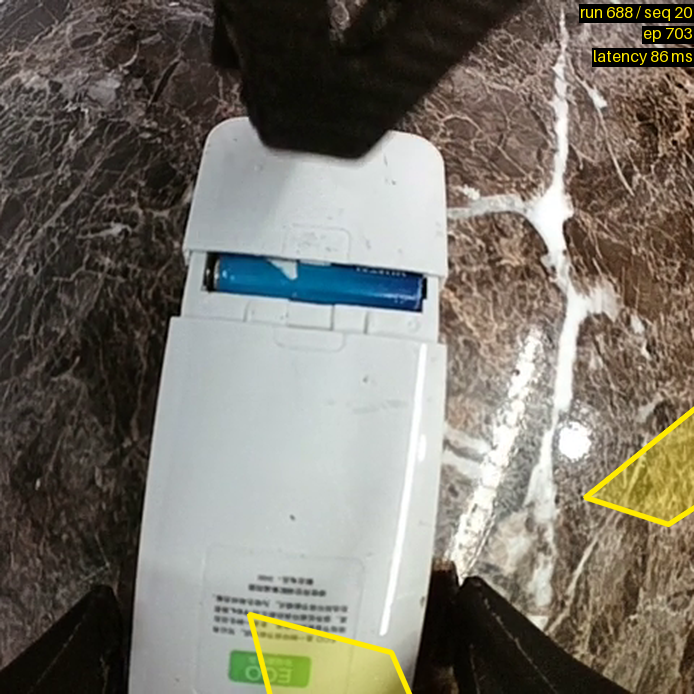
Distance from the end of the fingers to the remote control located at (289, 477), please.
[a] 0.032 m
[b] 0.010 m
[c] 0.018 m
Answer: [a]
